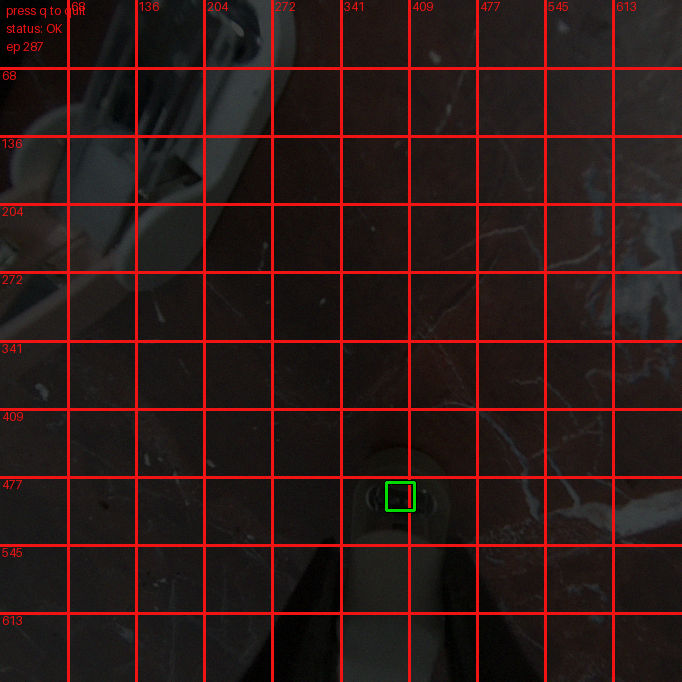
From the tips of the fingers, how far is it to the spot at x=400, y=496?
Around 14 mm to the spot at x=400, y=496.

